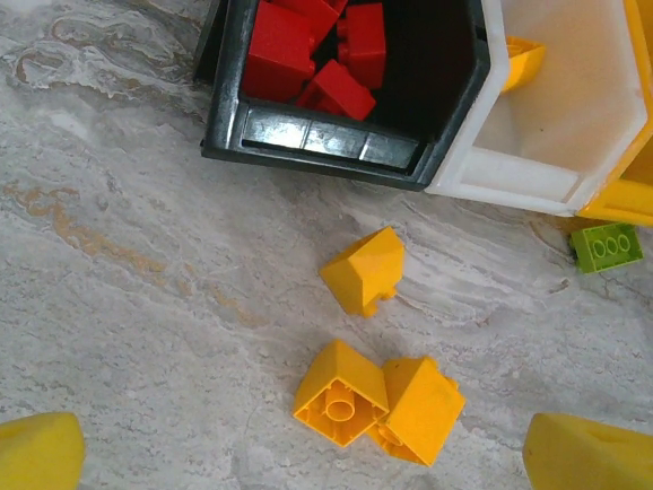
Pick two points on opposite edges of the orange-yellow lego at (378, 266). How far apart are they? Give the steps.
Real size ~ 4.2 cm
Endpoints: (337, 298), (404, 248)
Size in pixels = sqrt((404 - 337)**2 + (298 - 248)**2) = 84 px
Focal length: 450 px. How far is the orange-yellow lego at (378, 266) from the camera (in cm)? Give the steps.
Depth = focal length * real size / size in pixels = 450 * 4.2 / 84 = 22.5 cm
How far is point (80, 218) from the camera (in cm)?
19.0
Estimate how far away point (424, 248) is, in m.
0.266
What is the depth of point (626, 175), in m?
0.361
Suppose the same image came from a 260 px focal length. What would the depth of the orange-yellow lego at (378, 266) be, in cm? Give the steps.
Depth = focal length * real size / size in pixels = 260 * 4.2 / 84 = 13.0 cm
